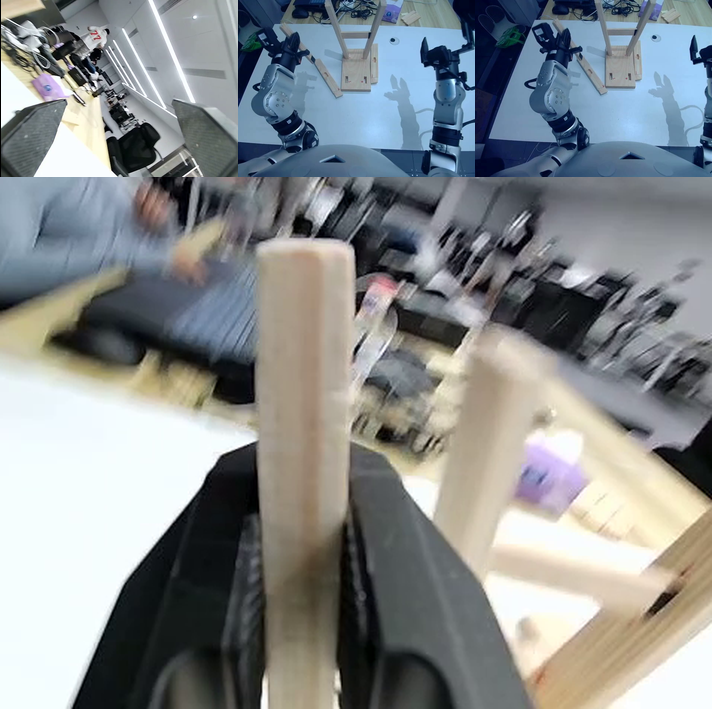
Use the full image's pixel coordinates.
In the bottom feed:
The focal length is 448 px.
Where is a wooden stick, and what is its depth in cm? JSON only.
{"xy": [304, 369], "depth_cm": 6.3}
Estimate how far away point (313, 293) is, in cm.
6.1
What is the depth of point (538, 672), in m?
0.302
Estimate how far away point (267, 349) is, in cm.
6.3
